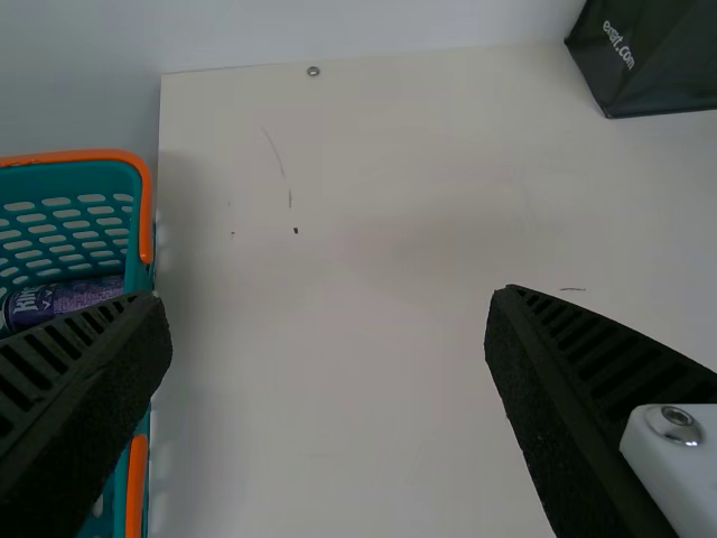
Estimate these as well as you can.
Estimate, in the real 3D scene, the distance from the point at (462, 222) to the point at (329, 379). (in cm) Answer in JSON.
=> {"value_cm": 19.0}
Guess how far the point at (539, 379) is from the lens. (in cm) Answer in JSON.
=> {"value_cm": 8.3}
Roughly how far is the point at (583, 229) from the point at (539, 379) in the actual scene? (in cm) Answer in JSON.
=> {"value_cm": 38.3}
So is the point at (486, 43) further from the camera than 100 cm, would you say? Answer in JSON.
=> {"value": false}
Would you say the point at (27, 213) or the point at (329, 379) is farther from the camera? Answer in JSON.
=> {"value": "point at (27, 213)"}
In this picture, how far from the camera is the point at (462, 222)? (in cm) Answer in JSON.
=> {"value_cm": 41.5}
How far off is the point at (607, 121) from whoever took this picture? (in cm) Answer in JSON.
=> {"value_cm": 47.6}
